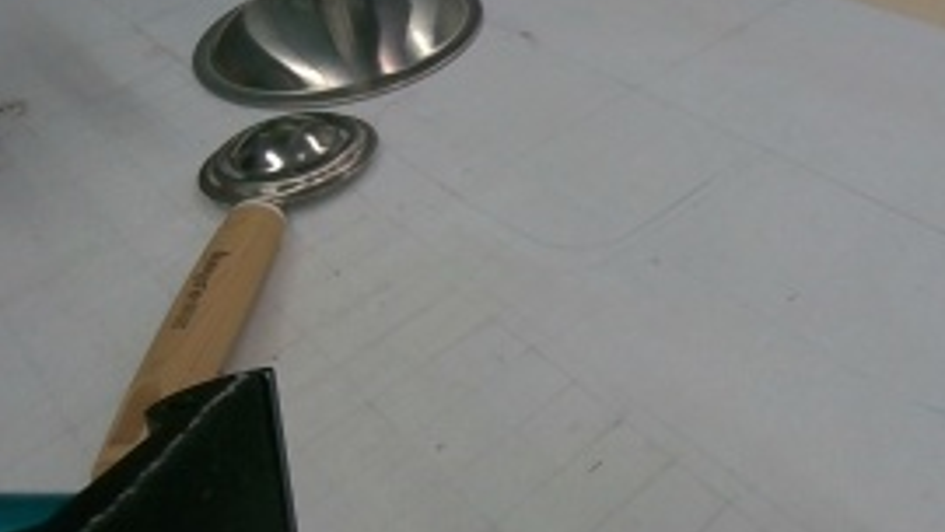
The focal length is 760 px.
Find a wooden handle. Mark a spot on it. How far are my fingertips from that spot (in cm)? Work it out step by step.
Where the fingertips would meet: pixel (626, 407), depth ≈ 11.2 cm
Wooden handle: pixel (197, 334), depth ≈ 22.0 cm
Forward = object depth - fingertip depth = 22.0 - 11.2 = 10.8 cm
Right of the fingertips ≈ -11.6 cm
Down from the fingertips ≈ -1.5 cm
Straight-line distance = √(forward² + right² + down²) = √(10.8² + (-11.6)² + (-1.5)²) = 15.9 cm
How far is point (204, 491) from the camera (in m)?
0.074
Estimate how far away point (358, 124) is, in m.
0.319
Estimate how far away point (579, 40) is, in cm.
36.7
